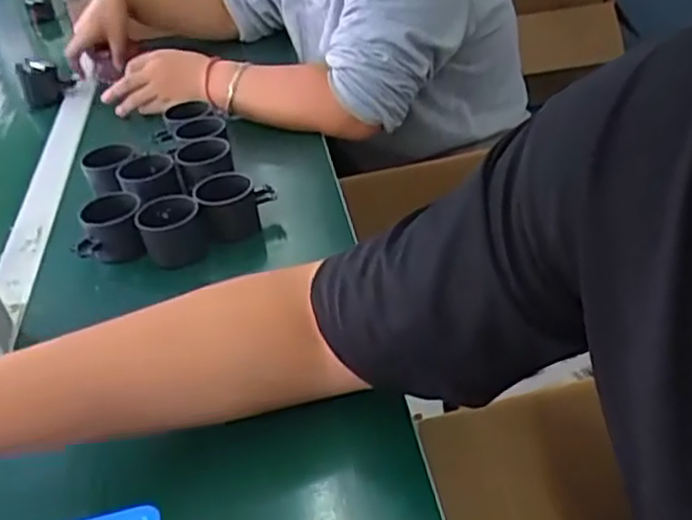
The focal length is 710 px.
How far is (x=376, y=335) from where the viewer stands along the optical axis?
408 millimetres

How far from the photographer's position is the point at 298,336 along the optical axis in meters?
0.467

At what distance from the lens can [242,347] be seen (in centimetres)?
45.8

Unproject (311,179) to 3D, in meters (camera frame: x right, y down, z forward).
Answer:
(-0.037, -0.086, 0.760)

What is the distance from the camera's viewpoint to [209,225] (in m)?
0.661

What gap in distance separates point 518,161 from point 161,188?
0.450m

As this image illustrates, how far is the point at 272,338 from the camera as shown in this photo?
462 millimetres

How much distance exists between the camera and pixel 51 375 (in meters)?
0.419

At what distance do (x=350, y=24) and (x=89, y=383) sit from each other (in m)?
0.516

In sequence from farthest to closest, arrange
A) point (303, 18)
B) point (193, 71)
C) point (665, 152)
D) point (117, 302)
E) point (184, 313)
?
point (303, 18)
point (193, 71)
point (117, 302)
point (184, 313)
point (665, 152)

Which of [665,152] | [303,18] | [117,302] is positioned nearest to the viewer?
[665,152]

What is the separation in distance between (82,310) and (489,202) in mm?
436

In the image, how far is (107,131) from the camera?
91.3cm

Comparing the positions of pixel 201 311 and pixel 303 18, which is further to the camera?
pixel 303 18

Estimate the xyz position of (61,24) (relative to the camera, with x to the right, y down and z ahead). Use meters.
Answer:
(-0.535, -0.443, 1.364)

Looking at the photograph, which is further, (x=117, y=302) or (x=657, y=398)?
(x=117, y=302)

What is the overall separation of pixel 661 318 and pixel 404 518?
226mm

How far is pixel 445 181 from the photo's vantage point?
892 millimetres

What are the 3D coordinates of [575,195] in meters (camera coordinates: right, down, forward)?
(0.095, -0.027, 0.288)

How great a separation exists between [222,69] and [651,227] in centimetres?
69.1

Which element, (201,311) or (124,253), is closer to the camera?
(201,311)

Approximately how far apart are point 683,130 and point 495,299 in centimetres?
12.4

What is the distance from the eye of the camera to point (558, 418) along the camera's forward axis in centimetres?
54.7
